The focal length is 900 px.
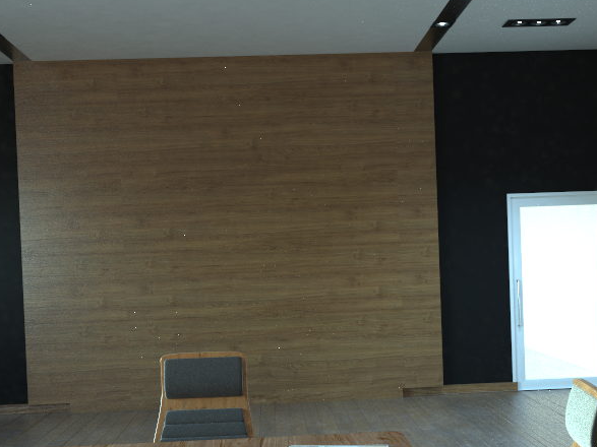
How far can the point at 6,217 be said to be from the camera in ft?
31.6

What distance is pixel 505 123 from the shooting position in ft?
32.4

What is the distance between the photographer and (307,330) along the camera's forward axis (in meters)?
9.60

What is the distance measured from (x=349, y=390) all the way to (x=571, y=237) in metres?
2.97

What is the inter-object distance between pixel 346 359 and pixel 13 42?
4.61 m

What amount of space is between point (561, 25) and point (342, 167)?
2614 mm

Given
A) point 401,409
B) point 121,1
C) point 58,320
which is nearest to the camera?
point 121,1

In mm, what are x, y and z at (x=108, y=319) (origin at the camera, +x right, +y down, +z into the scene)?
(-2013, 1020, 9534)

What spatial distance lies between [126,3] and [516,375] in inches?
220

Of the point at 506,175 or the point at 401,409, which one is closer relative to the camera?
the point at 401,409

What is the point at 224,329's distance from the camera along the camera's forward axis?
957 centimetres

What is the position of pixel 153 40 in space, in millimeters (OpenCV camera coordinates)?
(-1409, -1774, 8896)

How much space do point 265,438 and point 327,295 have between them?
5.94 m

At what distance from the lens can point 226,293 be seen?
959cm

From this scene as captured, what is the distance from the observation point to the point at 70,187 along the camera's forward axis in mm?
9580

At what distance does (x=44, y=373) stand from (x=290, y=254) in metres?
2.89

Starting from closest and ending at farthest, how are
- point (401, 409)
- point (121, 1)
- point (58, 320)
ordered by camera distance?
point (121, 1), point (401, 409), point (58, 320)

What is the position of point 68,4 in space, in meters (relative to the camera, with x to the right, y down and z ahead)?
(-1.90, -1.81, 7.62)

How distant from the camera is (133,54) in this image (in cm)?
946

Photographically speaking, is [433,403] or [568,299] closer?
[433,403]

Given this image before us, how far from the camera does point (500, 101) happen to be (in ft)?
32.4

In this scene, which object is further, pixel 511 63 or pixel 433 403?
pixel 511 63

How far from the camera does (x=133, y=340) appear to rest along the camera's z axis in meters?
9.53
